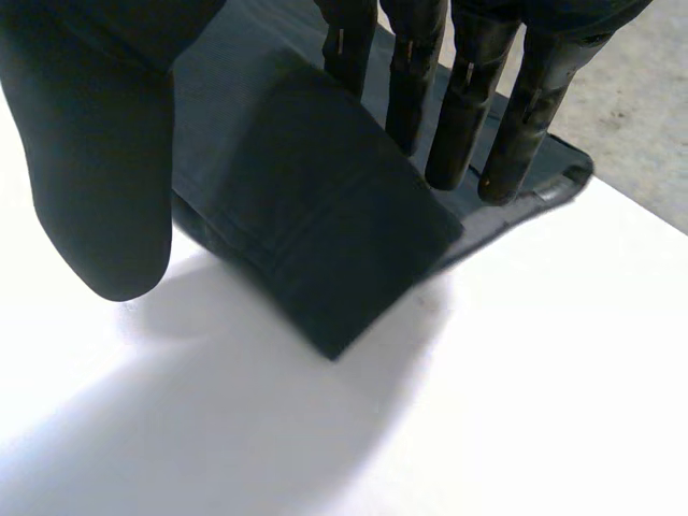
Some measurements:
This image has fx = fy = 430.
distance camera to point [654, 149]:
53.5cm
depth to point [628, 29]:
51.5cm
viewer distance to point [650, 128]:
53.1cm
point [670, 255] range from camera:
47.9cm
